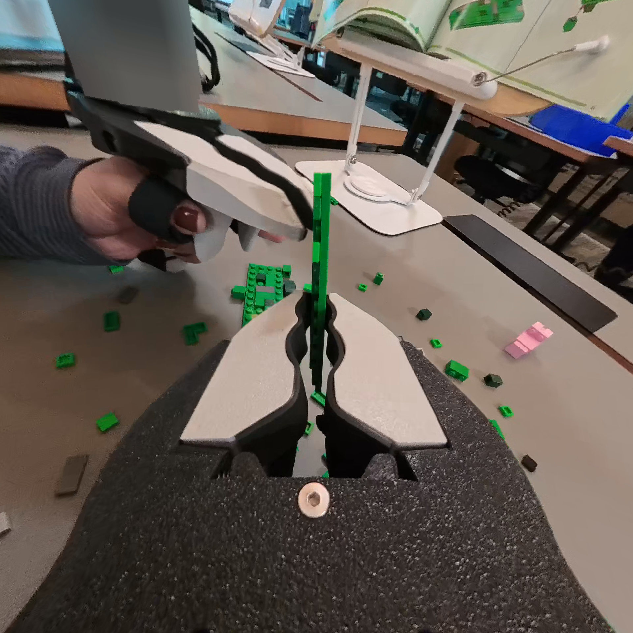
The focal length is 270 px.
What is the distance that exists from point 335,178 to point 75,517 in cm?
47.6

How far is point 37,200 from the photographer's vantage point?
166 mm

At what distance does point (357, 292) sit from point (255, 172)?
15.6cm

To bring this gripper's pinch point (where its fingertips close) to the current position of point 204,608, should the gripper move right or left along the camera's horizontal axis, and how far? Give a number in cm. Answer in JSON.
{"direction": "left", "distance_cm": 1.6}

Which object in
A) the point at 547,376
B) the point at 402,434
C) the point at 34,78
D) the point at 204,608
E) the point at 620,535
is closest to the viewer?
the point at 204,608

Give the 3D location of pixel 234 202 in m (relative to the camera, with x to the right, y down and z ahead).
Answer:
(-0.036, -0.050, 0.117)

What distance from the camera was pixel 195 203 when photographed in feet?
0.436

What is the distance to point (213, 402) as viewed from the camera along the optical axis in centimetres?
7.2

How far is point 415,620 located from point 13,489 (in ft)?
0.583

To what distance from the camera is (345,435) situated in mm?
70

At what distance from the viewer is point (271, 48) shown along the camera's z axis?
0.827 meters

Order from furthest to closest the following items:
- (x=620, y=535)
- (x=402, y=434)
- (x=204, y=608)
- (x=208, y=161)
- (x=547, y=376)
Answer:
(x=547, y=376)
(x=620, y=535)
(x=208, y=161)
(x=402, y=434)
(x=204, y=608)

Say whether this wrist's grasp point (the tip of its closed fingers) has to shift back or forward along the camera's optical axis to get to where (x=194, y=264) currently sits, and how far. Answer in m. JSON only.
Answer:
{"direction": "forward", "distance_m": 0.100}

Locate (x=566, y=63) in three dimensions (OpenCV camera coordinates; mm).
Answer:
(228, -231, 243)

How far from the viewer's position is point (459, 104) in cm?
31.9

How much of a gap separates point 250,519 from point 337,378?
0.041 meters

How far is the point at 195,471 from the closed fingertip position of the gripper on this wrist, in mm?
100

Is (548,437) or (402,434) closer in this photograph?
(402,434)

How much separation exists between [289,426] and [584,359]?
35.5cm

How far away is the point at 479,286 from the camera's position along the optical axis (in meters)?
0.327

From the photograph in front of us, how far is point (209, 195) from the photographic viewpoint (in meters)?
0.118

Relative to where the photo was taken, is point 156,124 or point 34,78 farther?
point 34,78

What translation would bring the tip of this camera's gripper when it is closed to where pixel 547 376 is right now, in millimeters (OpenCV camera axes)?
(216, 66, 105)

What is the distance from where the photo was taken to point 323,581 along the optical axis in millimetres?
40

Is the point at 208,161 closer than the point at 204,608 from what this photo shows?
No

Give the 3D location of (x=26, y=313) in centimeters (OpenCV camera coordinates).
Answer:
(-19.4, -0.2, 17.7)

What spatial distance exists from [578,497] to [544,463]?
24mm
